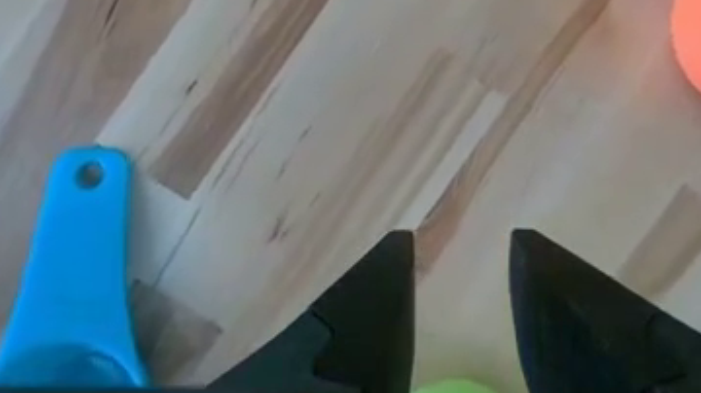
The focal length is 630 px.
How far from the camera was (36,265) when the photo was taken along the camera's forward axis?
0.252m

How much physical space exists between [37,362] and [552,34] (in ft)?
0.809

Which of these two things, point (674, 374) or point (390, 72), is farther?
point (390, 72)

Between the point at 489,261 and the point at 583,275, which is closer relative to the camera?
the point at 583,275

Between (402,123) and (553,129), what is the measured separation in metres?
0.069

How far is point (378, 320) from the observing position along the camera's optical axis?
0.073 m

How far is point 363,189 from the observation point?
0.277 metres

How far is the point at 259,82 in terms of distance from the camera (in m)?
0.265

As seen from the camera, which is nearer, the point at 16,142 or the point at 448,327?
the point at 16,142

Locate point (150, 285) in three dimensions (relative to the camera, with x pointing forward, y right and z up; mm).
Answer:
(280, -84, -37)

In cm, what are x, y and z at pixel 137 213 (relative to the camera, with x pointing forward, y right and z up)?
(27.3, -8.8, -0.6)

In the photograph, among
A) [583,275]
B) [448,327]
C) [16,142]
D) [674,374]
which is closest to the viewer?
[674,374]

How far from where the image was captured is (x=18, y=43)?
25.6 centimetres

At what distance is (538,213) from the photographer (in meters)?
0.284

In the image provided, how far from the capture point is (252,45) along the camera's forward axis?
0.261m

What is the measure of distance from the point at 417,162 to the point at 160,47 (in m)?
0.117

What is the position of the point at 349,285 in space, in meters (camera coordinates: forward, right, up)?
(0.083, 0.000, -0.011)

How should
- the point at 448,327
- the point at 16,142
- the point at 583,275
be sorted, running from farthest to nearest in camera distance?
the point at 448,327, the point at 16,142, the point at 583,275

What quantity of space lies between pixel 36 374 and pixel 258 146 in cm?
12.1

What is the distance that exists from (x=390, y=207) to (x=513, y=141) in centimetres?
6.2

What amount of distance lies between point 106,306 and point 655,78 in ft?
0.826

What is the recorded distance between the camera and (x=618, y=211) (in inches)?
11.26

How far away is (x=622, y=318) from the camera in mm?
72
